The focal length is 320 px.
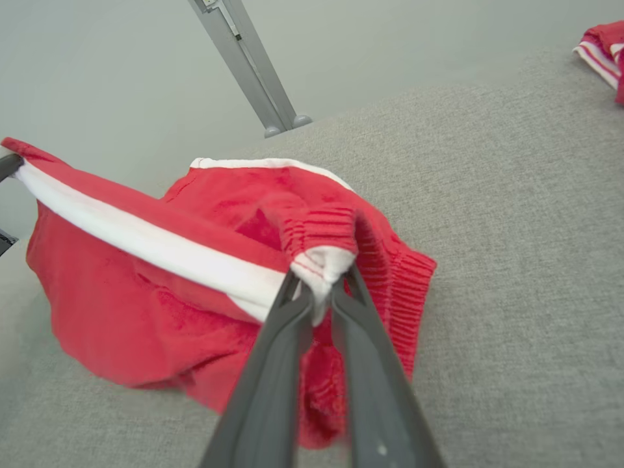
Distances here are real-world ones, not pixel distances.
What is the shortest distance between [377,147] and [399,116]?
0.047 m

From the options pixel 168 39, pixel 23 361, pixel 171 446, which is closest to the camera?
pixel 171 446

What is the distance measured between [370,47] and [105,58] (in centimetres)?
49.7

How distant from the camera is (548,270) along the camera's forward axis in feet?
0.477

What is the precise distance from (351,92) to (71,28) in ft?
1.733

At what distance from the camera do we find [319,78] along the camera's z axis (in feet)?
2.007

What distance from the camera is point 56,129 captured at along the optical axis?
28.26 inches

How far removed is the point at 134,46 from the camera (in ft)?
1.906

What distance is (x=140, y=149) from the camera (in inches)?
29.49

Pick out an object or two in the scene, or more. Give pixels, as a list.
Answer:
- bunched elastic [323, 227]

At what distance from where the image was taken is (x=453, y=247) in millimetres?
171

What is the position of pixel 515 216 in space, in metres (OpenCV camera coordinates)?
(0.107, -0.009, 0.169)

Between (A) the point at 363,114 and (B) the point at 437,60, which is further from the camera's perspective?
(B) the point at 437,60

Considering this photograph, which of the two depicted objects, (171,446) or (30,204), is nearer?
(171,446)

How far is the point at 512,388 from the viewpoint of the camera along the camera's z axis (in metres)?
0.124

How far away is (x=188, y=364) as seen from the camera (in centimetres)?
16.5

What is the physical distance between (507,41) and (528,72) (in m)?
0.384

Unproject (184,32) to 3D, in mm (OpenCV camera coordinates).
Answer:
(-226, -357, 561)
